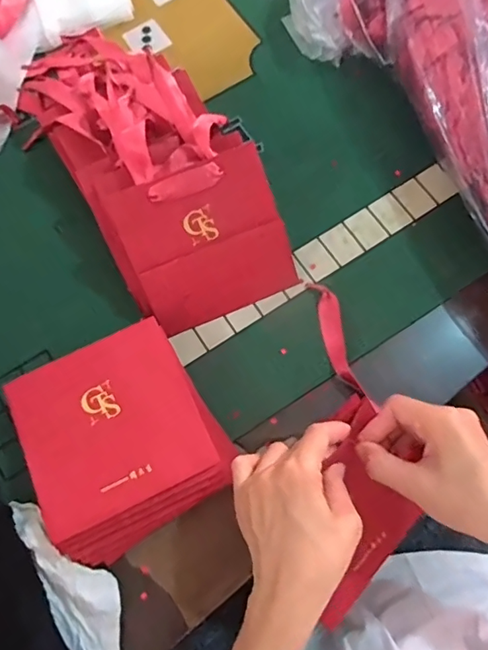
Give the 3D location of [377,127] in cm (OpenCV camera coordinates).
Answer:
(14.0, -20.7, 53.6)

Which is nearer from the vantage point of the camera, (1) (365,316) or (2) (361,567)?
(2) (361,567)

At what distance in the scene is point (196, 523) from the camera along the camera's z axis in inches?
17.59

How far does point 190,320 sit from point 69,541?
0.210 meters

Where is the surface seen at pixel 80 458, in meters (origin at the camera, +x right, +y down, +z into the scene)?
(-0.131, 0.107, 0.409)

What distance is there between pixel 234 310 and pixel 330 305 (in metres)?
0.092

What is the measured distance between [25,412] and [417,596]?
1.273 feet

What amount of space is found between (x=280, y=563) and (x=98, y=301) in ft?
0.997

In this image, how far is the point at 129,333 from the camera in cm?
45.3

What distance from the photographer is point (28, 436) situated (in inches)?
16.40

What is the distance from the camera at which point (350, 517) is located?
1.128 ft

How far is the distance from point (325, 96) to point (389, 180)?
12.2cm

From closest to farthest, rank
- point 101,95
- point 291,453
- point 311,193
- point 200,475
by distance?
point 291,453 → point 200,475 → point 101,95 → point 311,193

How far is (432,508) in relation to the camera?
1.165ft

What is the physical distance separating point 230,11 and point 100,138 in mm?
259

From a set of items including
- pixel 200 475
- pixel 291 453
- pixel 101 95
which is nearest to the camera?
pixel 291 453

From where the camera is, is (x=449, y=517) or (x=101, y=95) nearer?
(x=449, y=517)

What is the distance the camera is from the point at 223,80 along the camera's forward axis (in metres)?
0.572

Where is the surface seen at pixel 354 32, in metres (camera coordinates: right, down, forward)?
(0.118, -0.311, 0.542)

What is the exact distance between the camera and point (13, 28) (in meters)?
0.573

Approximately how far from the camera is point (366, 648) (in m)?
0.442

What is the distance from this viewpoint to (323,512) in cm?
32.9

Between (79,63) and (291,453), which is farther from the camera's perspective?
(79,63)
